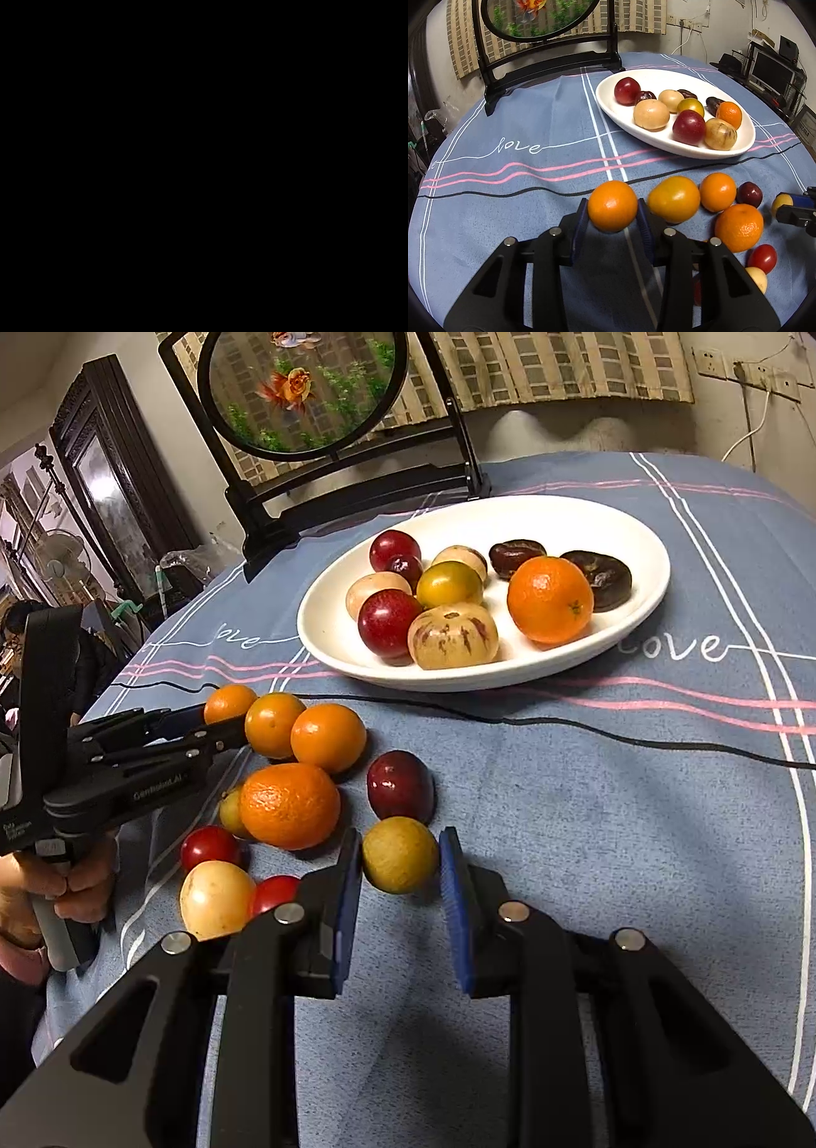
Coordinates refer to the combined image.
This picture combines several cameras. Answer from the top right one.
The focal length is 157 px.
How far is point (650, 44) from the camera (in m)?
0.84
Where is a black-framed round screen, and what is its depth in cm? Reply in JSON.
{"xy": [551, 61], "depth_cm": 31.5}
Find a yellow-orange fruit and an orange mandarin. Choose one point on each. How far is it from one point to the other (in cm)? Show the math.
Yellow-orange fruit: pixel (673, 199), depth ≈ 10.3 cm
Orange mandarin: pixel (612, 205), depth ≈ 9.9 cm
Offset in the image plane ≈ 4.3 cm
Depth offset = 10.3 - 9.9 = 0.4 cm
Total distance = √(offset in the image plane² + depth offset²) = √(4.3² + 0.4²) = 4.3 cm
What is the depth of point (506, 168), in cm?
15.0
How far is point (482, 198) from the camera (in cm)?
12.6
